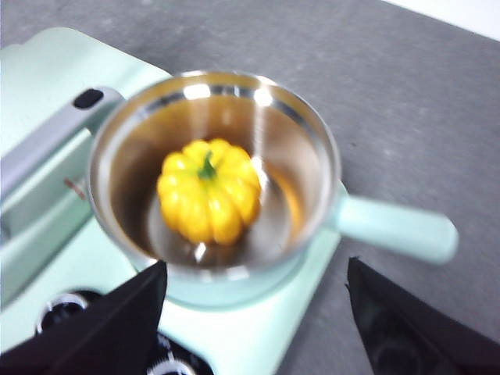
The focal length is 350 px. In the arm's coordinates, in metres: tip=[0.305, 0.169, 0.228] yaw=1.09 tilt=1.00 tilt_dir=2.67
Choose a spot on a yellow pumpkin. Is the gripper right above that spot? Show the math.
Yellow pumpkin: pixel (208, 189)
Going straight down, the gripper lands at: (257, 354)
Error right in the image ≈ -0.035 m
Error up in the image ≈ 0.096 m
Image right, in the arm's axes = (cos(yaw), sin(yaw)) = (cos(1.09), sin(1.09)) = (0.462, 0.887)
Image up, in the arm's axes = (-sin(yaw), cos(yaw)) = (-0.887, 0.462)
Move = error right × image right + error up × image up = -0.035 × (0.462, 0.887) + 0.096 × (-0.887, 0.462) = (-0.101, 0.013) m
Target = tip + move = (0.305, 0.169) + (-0.101, 0.013) = (0.204, 0.182) m
Length of the move = √((-0.101)² + 0.013²) = 0.102 m
Lined up (within 0.02 m)? 0.102 ≥ 0.02, so no
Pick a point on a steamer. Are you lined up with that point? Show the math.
Steamer: pixel (226, 284)
Going straight down, the gripper lands at: (257, 354)
Error right in the image ≈ -0.017 m
Error up in the image ≈ 0.019 m
Image right, in the arm's axes = (cos(yaw), sin(yaw)) = (cos(1.09), sin(1.09)) = (0.462, 0.887)
Image up, in the arm's axes = (-sin(yaw), cos(yaw)) = (-0.887, 0.462)
Move = error right × image right + error up × image up = -0.017 × (0.462, 0.887) + 0.019 × (-0.887, 0.462) = (-0.025, -0.006) m
Target = tip + move = (0.305, 0.169) + (-0.025, -0.006) = (0.280, 0.163) m
Length of the move = √((-0.025)² + (-0.006)²) = 0.026 m
Lined up (within 0.02 m)? 0.026 ≥ 0.02, so no
